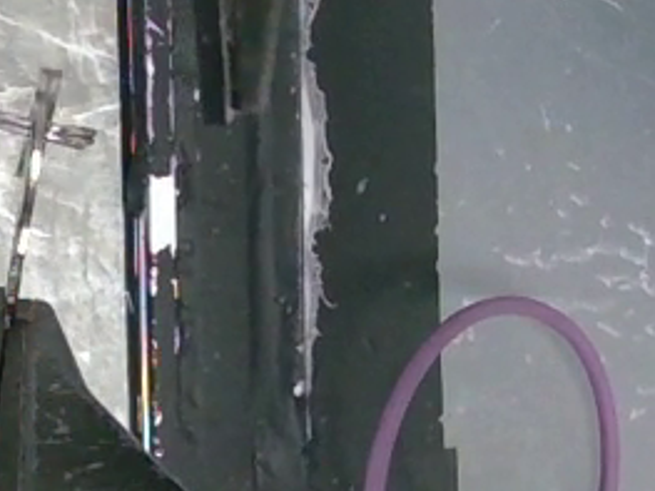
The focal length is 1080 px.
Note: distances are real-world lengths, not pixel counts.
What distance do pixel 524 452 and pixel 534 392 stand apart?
0.082ft

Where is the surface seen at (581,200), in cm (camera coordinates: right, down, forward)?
(10.0, -1.9, 48.0)

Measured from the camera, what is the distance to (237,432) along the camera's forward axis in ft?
1.43

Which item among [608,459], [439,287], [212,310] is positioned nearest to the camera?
[212,310]

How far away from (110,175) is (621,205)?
0.704ft

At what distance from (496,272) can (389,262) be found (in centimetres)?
4.7

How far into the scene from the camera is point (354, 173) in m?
0.44

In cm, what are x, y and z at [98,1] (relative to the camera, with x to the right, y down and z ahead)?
(-8.7, -9.4, 40.3)

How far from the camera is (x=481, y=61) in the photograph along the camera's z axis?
1.504 feet

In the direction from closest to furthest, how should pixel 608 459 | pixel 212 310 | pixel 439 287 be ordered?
pixel 212 310 → pixel 439 287 → pixel 608 459

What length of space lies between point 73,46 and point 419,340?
0.18m

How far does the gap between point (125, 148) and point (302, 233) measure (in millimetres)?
78

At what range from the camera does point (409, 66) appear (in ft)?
1.47

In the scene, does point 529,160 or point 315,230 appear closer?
point 315,230

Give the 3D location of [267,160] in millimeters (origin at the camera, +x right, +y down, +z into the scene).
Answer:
(-25, -34, 432)

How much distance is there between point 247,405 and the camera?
0.44 meters

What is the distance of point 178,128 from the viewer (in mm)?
418

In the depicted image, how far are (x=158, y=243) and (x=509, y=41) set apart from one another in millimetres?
165

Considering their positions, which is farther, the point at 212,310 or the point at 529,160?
the point at 529,160

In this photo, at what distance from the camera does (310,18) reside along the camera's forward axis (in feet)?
1.41

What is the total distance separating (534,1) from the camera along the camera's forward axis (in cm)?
46.5

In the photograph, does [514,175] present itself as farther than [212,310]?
Yes

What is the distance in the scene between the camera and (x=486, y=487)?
0.47 m
